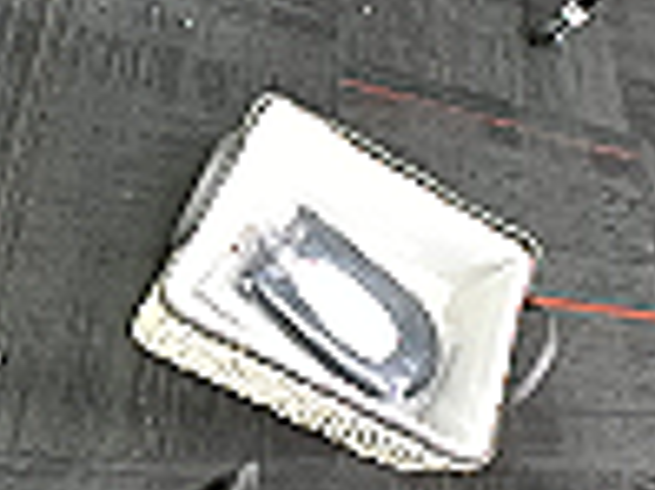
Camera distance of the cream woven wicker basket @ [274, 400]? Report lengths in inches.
Approximately 26.6 in

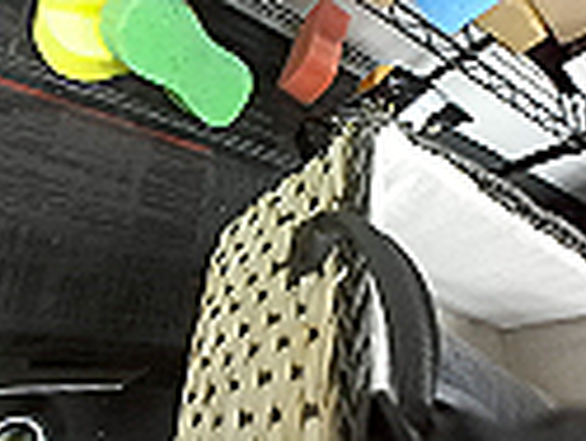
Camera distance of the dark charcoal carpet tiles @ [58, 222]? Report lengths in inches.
Approximately 27.0 in

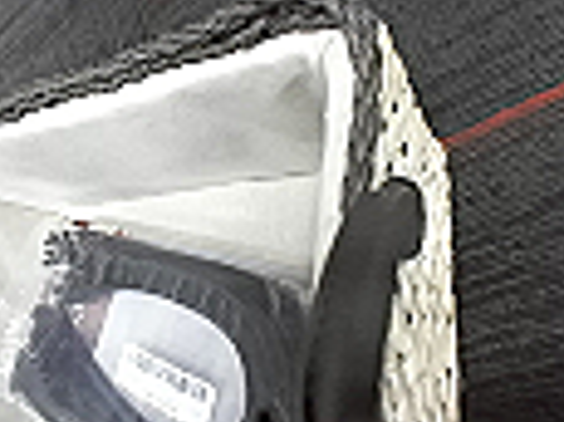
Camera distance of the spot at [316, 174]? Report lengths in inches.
Approximately 11.7 in

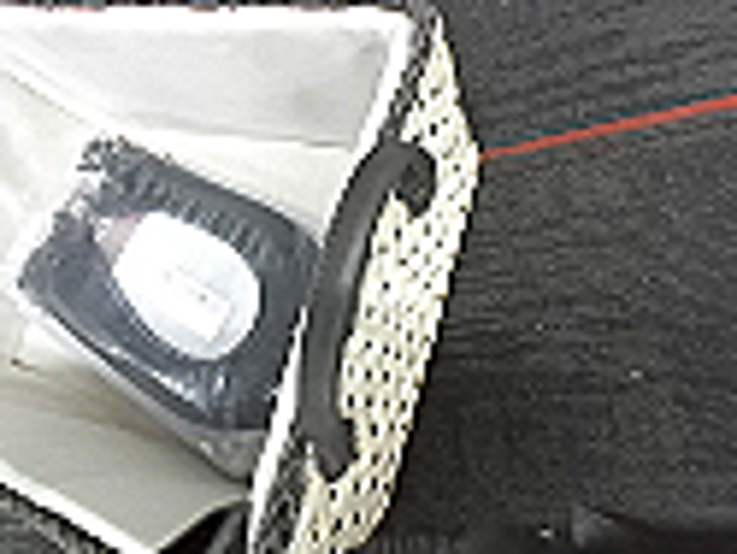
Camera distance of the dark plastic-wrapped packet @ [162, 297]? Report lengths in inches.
Approximately 14.2 in

